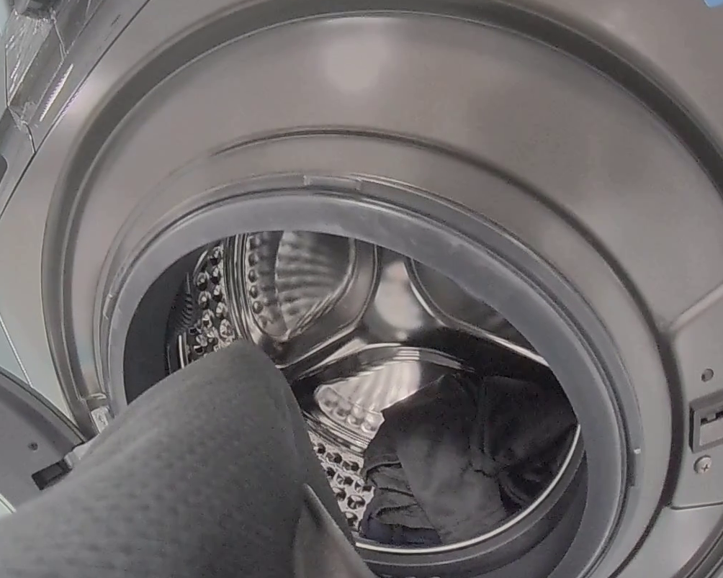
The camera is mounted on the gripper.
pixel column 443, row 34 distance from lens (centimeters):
11
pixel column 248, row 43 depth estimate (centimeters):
12
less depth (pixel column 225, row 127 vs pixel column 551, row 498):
pixel column 225, row 127
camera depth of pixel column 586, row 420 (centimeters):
13
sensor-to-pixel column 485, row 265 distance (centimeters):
13
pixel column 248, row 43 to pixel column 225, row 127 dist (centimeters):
4
